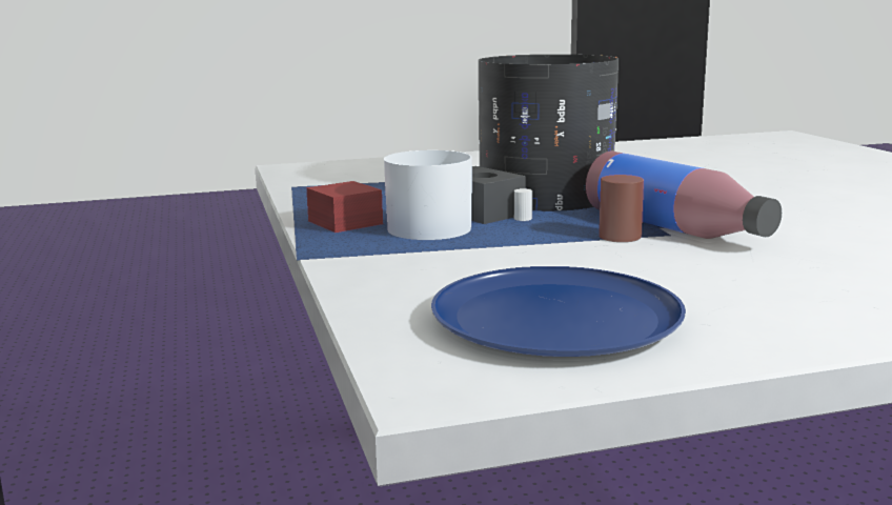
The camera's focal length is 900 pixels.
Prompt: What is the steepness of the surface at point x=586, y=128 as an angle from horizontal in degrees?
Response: 90°

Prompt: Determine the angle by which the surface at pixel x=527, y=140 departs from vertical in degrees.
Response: 0°

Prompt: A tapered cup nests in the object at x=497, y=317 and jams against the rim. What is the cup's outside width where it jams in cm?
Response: 15.0 centimeters

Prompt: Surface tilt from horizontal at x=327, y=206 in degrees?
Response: 90°

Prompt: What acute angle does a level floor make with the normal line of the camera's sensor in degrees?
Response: 16°

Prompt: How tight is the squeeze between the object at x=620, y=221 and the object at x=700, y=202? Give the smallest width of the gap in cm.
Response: 1.1 centimeters

